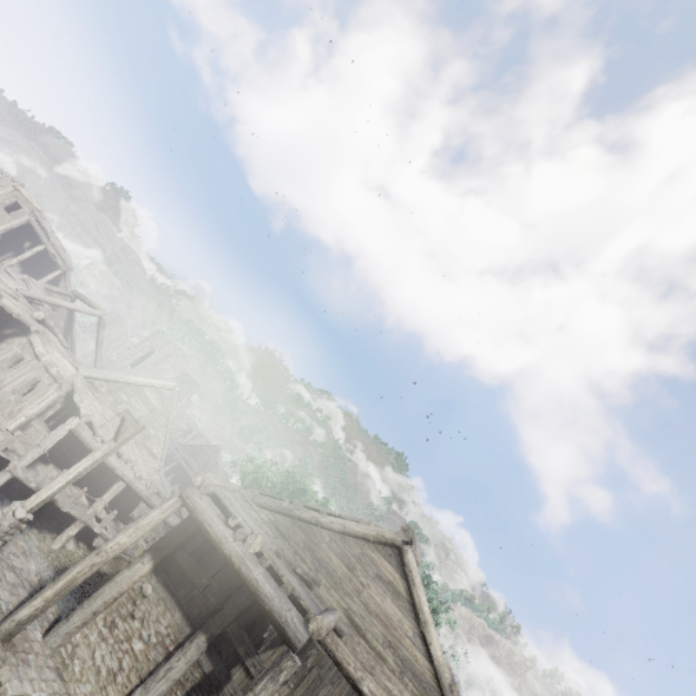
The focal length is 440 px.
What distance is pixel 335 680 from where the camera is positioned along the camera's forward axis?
37.6 ft

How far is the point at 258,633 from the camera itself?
15.7 meters

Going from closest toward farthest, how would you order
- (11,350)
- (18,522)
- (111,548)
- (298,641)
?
(298,641), (111,548), (18,522), (11,350)

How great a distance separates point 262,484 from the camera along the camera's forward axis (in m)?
36.0

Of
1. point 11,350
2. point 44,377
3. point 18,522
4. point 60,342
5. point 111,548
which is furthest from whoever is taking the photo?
point 60,342

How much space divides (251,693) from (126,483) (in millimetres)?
13249

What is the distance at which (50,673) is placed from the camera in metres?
10.6

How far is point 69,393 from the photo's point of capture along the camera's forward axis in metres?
17.8

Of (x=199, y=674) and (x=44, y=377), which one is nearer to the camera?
(x=199, y=674)

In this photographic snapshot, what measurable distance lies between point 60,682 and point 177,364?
97.8 ft

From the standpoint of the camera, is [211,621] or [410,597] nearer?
[211,621]

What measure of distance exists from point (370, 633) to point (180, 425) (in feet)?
192

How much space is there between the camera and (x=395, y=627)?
39.6ft

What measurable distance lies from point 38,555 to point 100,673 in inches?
311

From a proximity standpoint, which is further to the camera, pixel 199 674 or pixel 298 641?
pixel 199 674

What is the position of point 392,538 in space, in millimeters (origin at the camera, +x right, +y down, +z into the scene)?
(1120, 5204, 12845)

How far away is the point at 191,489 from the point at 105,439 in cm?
871

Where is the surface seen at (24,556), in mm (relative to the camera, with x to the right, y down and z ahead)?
(-9830, 6267, 13135)

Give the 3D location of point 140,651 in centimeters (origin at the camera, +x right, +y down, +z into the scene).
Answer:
(-533, 762, 1147)

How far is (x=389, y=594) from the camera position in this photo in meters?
12.4

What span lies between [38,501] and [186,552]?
4.23 m

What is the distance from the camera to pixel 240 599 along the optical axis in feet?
39.2

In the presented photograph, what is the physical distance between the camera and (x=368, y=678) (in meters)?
11.4
